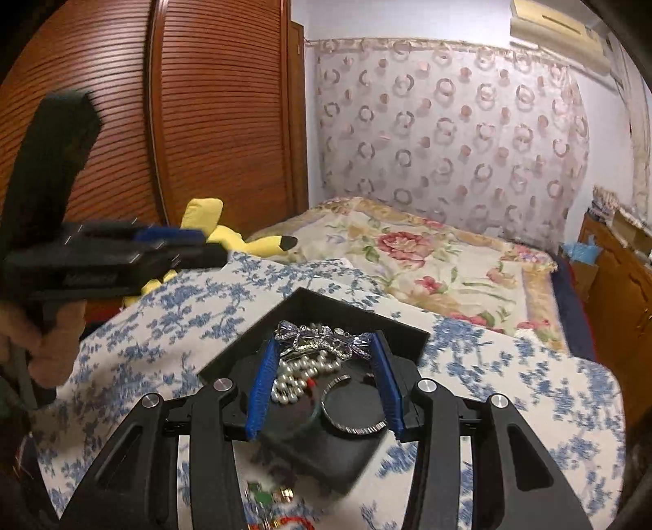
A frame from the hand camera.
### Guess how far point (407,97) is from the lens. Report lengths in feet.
~4.9 feet.

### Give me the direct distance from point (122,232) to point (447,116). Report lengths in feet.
~6.7 feet.

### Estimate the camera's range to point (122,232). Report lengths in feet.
~0.5 feet.

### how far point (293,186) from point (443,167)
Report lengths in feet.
~3.9 feet.

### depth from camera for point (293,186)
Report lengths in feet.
~4.4 feet.

